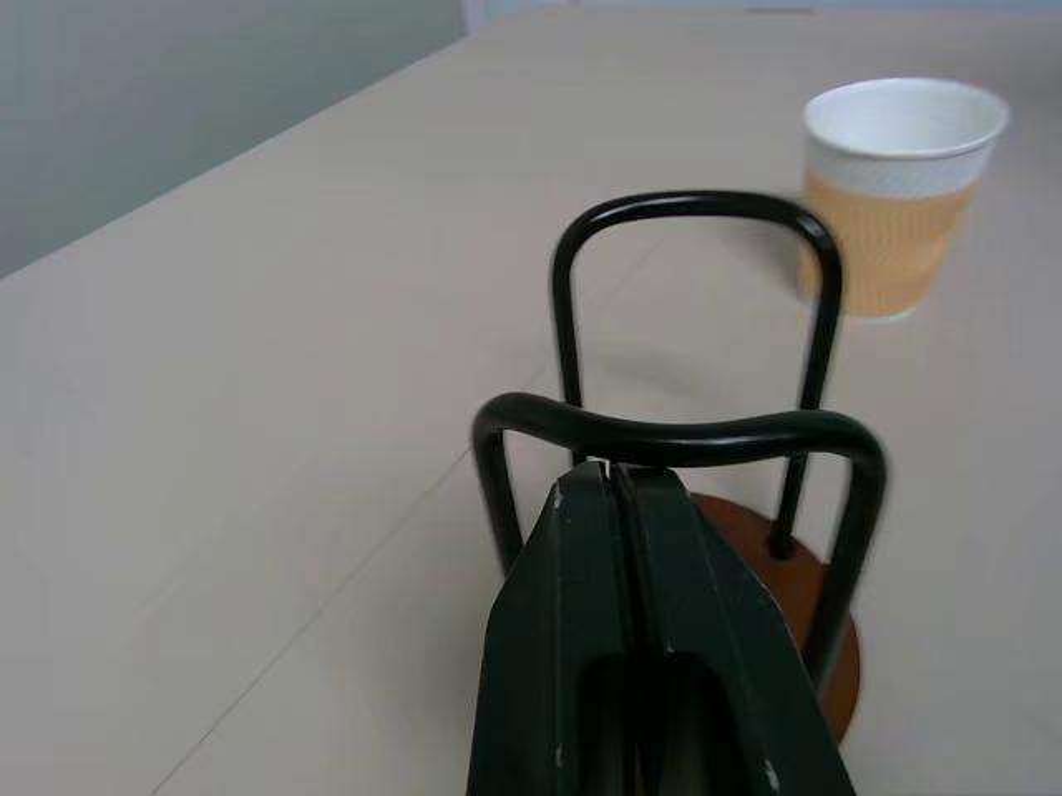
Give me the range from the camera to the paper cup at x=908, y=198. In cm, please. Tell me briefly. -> Measured from the camera, the paper cup at x=908, y=198 is 25.8cm away.
